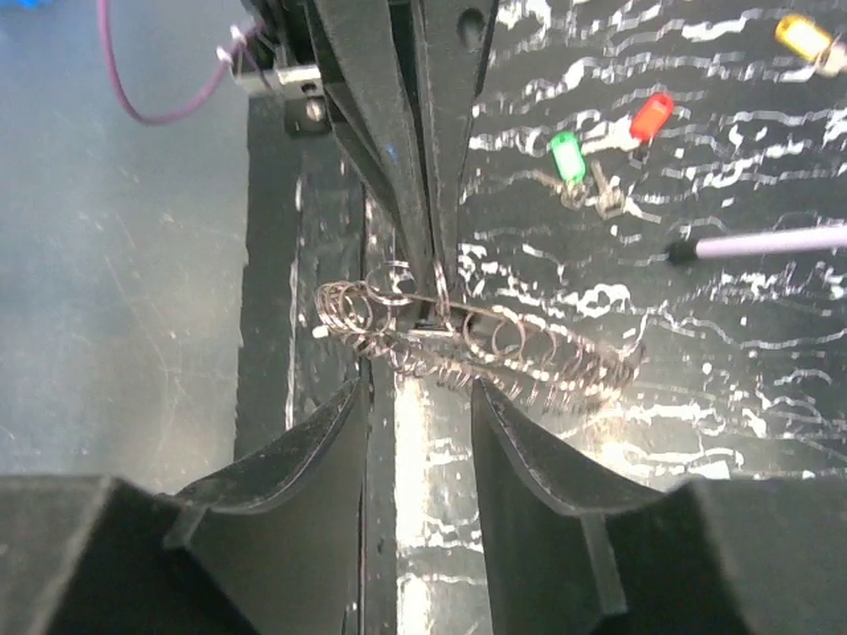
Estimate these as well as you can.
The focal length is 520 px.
> Going by the picture, should the green key @ (565, 151) be shifted right or left to make it more off-centre?
right
> If the red key @ (657, 111) were slid right in the camera's view with the gripper held still, would the two get closer?
no
> Which half of the frame is the worse place to drop a tool that must not touch the red key @ (657, 111), right or left?
right
> Would someone who claims the green key @ (565, 151) lies right of the image centre be mistaken?
no
